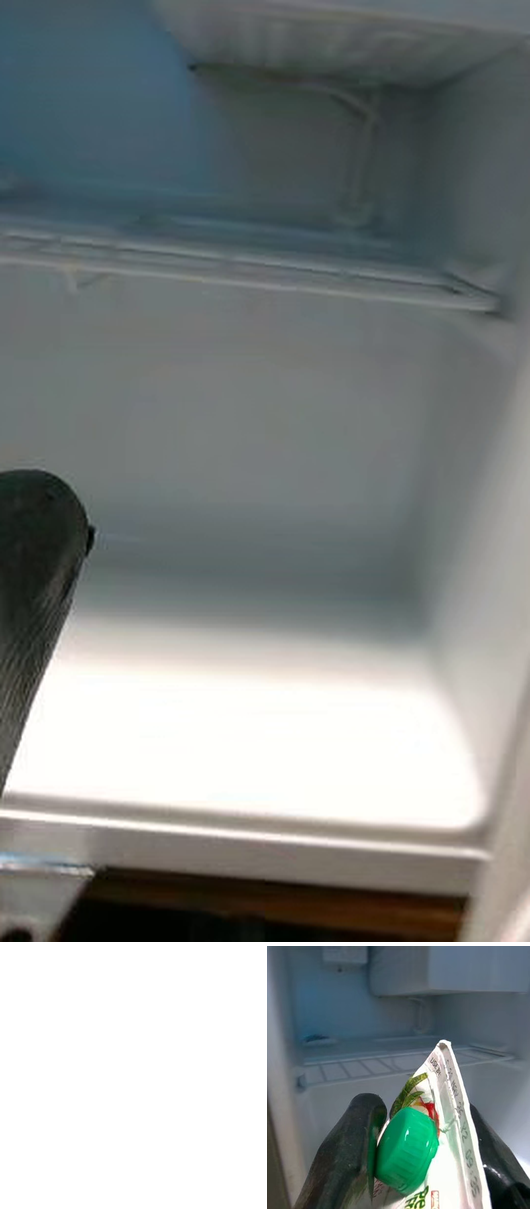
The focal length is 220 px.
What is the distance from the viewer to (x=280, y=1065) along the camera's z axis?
141mm

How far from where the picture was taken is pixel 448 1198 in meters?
0.065

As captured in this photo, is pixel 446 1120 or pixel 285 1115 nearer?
pixel 446 1120

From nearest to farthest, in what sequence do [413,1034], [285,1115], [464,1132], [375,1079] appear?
[464,1132], [285,1115], [375,1079], [413,1034]

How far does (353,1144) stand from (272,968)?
12.4cm

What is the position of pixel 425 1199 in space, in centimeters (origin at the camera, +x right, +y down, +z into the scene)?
(0.8, 3.8, 6.9)

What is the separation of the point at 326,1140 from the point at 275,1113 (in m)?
0.103

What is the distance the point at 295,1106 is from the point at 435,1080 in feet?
0.383

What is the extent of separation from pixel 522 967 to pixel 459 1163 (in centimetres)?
34.6

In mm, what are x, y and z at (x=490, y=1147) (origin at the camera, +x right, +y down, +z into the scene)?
(27, 20, 65)

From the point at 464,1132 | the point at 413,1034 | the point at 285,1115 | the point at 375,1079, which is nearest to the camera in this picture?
the point at 464,1132

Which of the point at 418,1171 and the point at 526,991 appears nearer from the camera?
the point at 418,1171

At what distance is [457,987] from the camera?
288 millimetres

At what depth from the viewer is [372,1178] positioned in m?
0.069

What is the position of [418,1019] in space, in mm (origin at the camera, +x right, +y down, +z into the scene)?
(49, -142, 543)

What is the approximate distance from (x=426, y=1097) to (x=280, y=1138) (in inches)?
4.80

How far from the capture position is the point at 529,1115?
37.5 cm

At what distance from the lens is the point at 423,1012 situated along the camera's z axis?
540mm

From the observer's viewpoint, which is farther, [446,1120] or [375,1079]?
[375,1079]

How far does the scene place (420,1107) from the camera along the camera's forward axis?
8.9cm

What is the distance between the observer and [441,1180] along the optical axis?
6.9cm

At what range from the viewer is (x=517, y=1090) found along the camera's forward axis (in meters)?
0.387

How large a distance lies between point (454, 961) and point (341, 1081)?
0.203 metres
